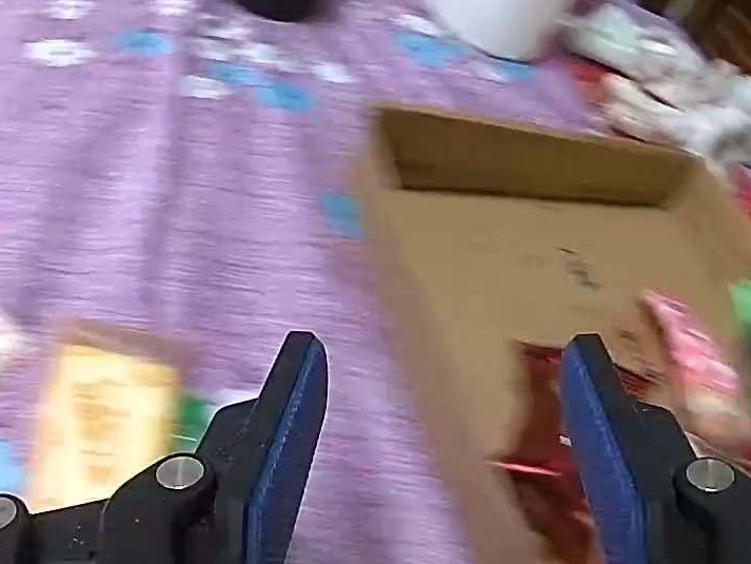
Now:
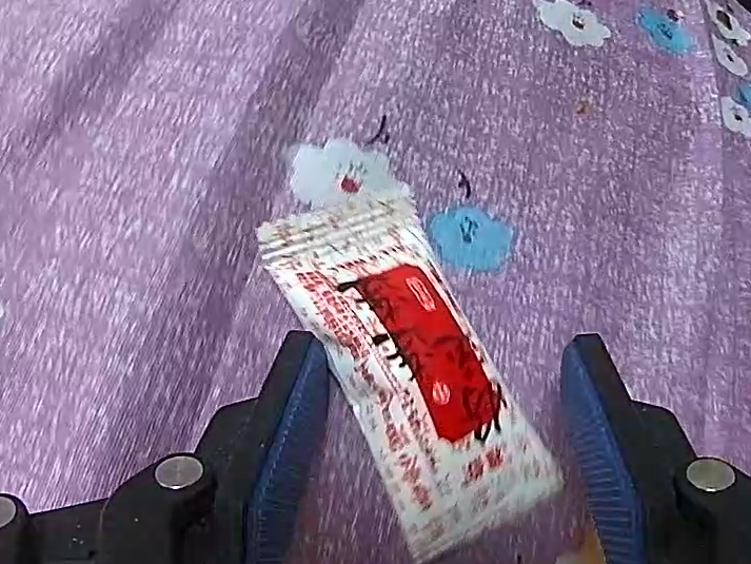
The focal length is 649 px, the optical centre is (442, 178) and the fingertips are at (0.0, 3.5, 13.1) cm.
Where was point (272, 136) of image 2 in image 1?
out of view
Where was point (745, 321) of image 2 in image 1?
[199, 225]
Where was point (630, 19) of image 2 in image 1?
[111, 40]
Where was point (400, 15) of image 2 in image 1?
out of view
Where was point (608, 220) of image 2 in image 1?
[68, 174]
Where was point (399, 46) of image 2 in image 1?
out of view
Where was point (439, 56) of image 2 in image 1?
out of view
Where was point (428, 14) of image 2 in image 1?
out of view
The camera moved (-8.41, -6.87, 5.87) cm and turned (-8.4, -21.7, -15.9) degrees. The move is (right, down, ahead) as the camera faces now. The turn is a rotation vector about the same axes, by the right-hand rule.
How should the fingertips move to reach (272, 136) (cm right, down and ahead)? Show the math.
Same point in image 1: out of view, so can't triangulate
Depth by eye: about 14.6 cm
Right of the camera = (x - centre x) * depth / focal length = (272 - 442) * 14.6 / 649 = -3.8 cm
Down from the camera = (y - centre y) * depth / focal length = (136 - 178) * 14.6 / 649 = -0.9 cm
From the fingertips = (right, down, depth) - fingertips = (-3.8, -0.9, 14.6) - (0.0, 3.5, 13.1) = (-3.8, -4.4, 1.5) cm
Between the fingers? no
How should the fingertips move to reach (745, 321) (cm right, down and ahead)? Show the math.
Same point in image 1: (199, 225)
Lens distortion: too large to triangulate
Depth by eye: about 16.7 cm
Right of the camera: about 8.6 cm
Down from the camera: about 4.0 cm
From the fingertips = (right, down, depth) - fingertips = (8.6, 4.0, 16.7) - (0.0, 3.5, 13.1) = (8.6, 0.5, 3.6) cm
Between the fingers? no
